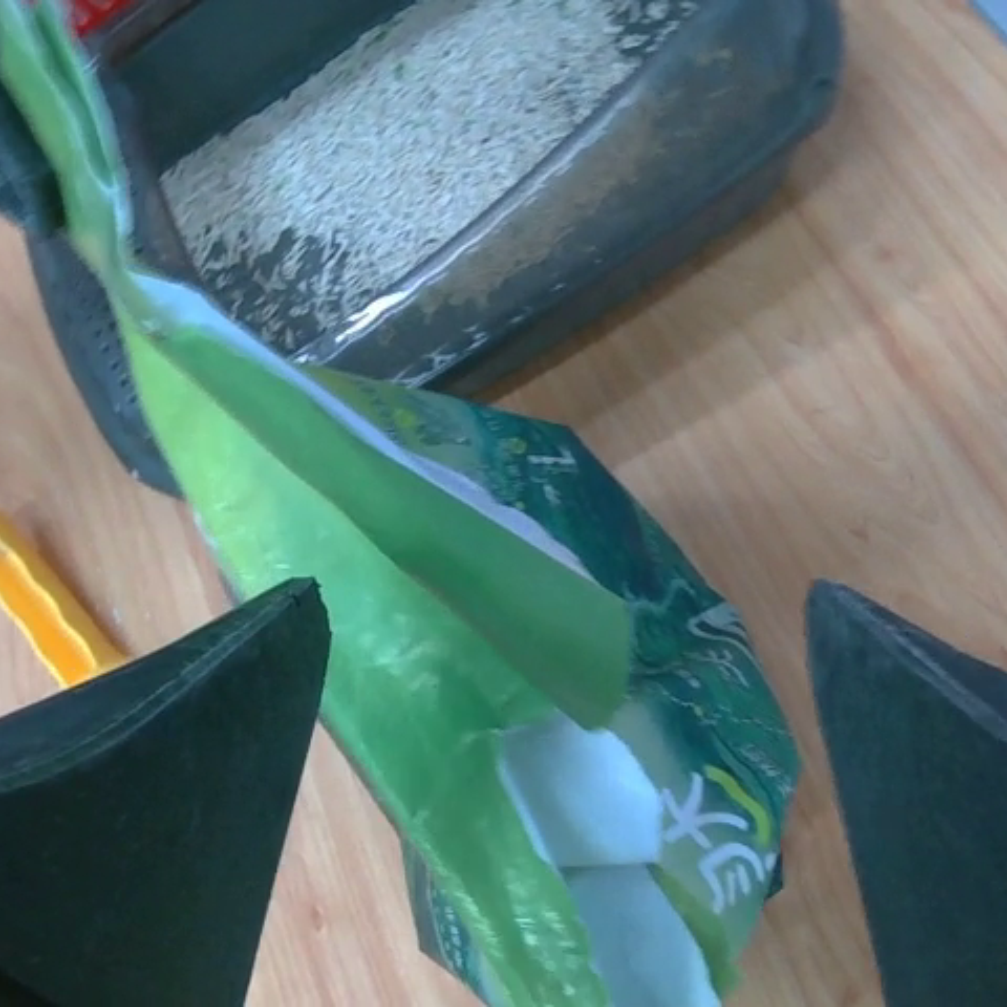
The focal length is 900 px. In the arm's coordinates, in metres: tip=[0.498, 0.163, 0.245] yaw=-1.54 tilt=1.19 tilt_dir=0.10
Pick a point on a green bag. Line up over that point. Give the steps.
Green bag: at (515, 712)
Spot straight below the gripper: (534, 607)
Error right in the image ≈ -0.006 m
Error up in the image ≈ -0.016 m
Image right, in the arm's axes = (cos(yaw), sin(yaw)) = (cos(-1.54), sin(-1.54)) = (0.031, -1.000)
Image up, in the arm's axes = (-sin(yaw), cos(yaw)) = (1.000, 0.031)
Move = error right × image right + error up × image up = -0.006 × (0.031, -1.000) + (-0.016) × (1.000, 0.031) = (-0.016, 0.006) m
Target = tip + move = (0.498, 0.163) + (-0.016, 0.006) = (0.482, 0.169) m
Distance to move = √((-0.016)² + 0.006²) = 0.017 m
Lined up to begin with (within 0.02 m)? 0.017 < 0.02, so yes
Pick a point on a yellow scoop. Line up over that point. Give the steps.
Yellow scoop: at (7, 565)
Spot straight below the gripper: (534, 607)
Error right in the image ≈ -0.320 m
Error up in the image ≈ 0.076 m
Image right, in the arm's axes = (cos(yaw), sin(yaw)) = (cos(-1.54), sin(-1.54)) = (0.031, -1.000)
Image up, in the arm's axes = (-sin(yaw), cos(yaw)) = (1.000, 0.031)
Move = error right × image right + error up × image up = -0.320 × (0.031, -1.000) + 0.076 × (1.000, 0.031) = (0.066, 0.322) m
Target = tip + move = (0.498, 0.163) + (0.066, 0.322) = (0.564, 0.485) m
Distance to move = √(0.066² + 0.322²) = 0.329 m
Lined up to begin with (within 0.02 m)? 0.329 ≥ 0.02, so no
